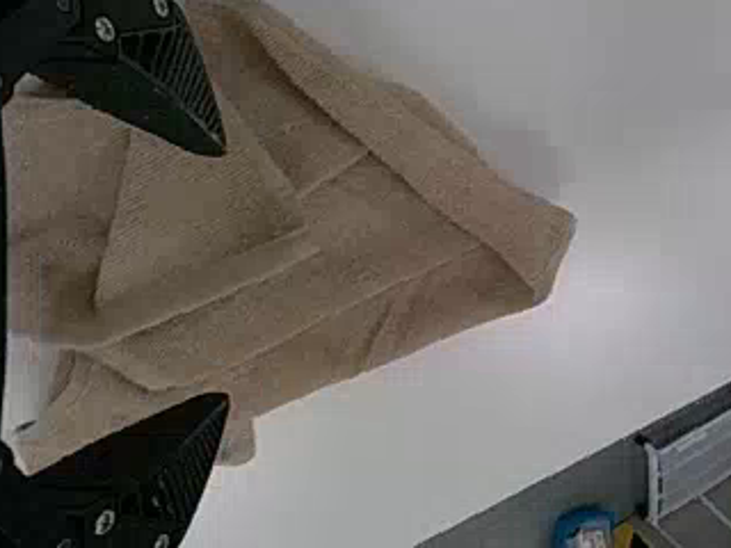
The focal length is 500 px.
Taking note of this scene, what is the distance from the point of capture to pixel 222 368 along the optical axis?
314 mm

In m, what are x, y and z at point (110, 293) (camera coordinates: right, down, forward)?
(-0.132, 0.010, 0.274)

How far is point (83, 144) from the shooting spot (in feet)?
0.831

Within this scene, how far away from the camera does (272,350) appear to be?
0.332 meters

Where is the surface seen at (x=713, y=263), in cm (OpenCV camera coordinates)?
(34.7, -1.0, 45.6)

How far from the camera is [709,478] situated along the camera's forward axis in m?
1.883

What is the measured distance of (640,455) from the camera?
1836mm

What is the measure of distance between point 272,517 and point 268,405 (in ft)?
0.402

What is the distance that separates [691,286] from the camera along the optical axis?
1.499 feet

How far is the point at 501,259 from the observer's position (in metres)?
0.356

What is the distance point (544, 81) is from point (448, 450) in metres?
0.314

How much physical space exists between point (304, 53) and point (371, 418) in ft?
0.893

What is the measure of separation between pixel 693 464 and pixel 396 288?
2.077 meters

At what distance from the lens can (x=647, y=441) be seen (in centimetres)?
175.6

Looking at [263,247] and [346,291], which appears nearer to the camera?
[263,247]

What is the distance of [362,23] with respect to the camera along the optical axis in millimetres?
310

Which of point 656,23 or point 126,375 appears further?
point 656,23

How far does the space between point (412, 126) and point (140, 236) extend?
155 millimetres

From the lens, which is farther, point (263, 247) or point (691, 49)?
point (691, 49)

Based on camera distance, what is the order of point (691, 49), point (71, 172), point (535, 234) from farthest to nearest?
point (691, 49), point (535, 234), point (71, 172)

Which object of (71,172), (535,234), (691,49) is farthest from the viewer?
(691,49)

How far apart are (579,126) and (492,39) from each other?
0.098 meters

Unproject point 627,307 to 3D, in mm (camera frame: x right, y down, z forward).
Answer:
(246, 31, 441)
